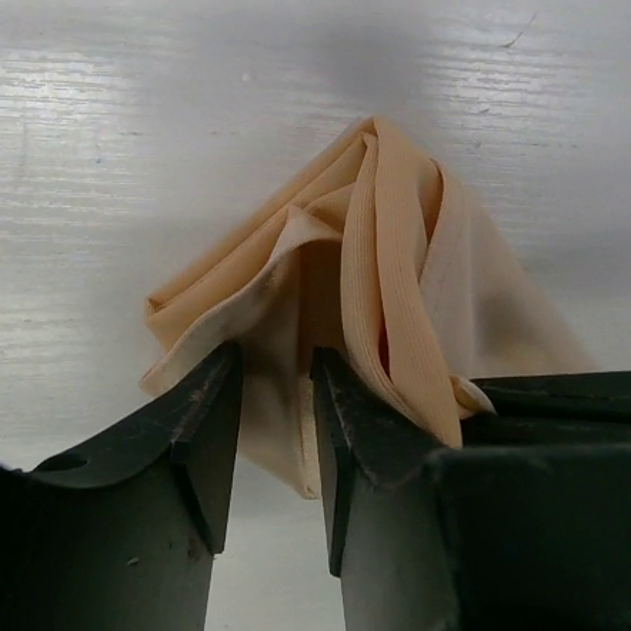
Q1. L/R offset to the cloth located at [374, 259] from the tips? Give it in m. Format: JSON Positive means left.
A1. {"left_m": -0.022}

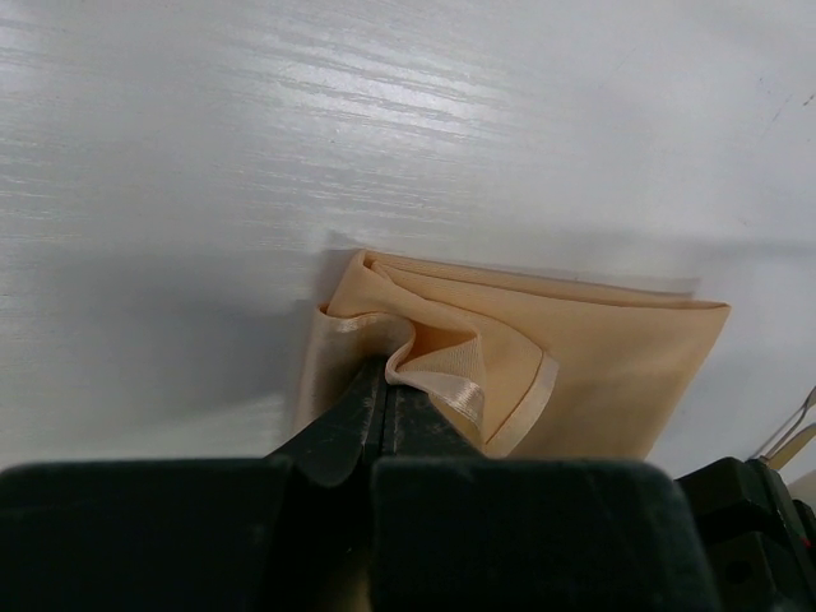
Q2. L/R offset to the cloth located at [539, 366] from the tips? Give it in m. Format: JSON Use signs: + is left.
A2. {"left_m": -0.052}

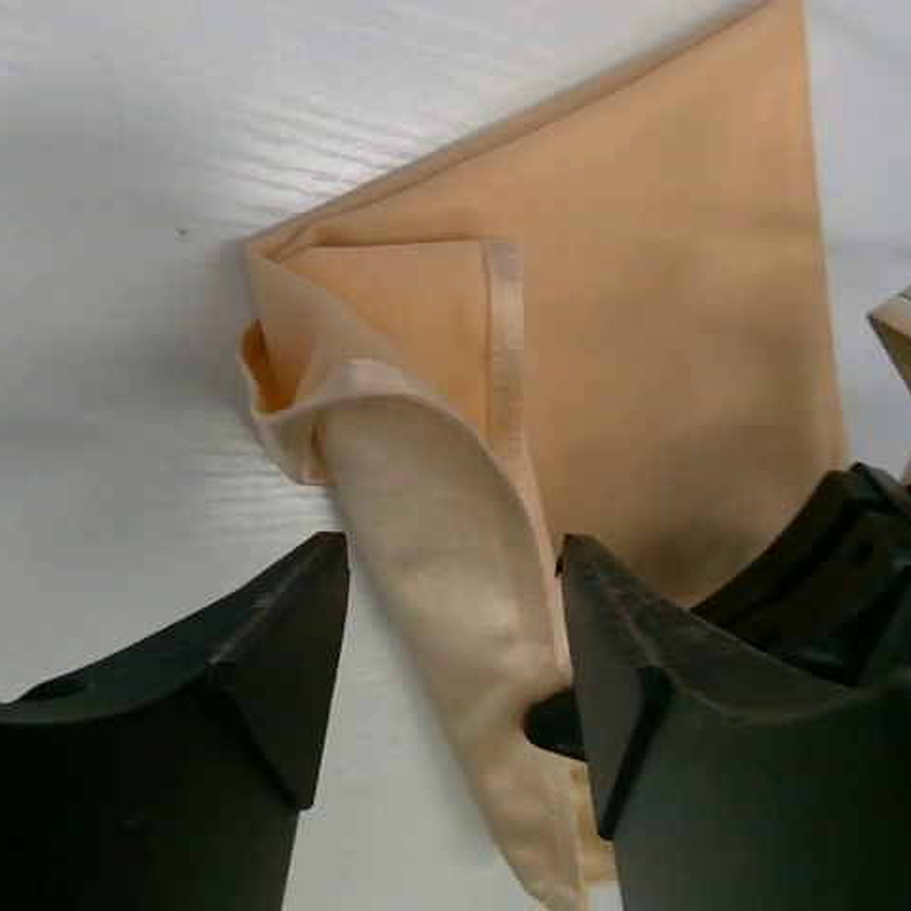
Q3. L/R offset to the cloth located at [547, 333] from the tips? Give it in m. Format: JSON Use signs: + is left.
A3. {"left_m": -0.026}

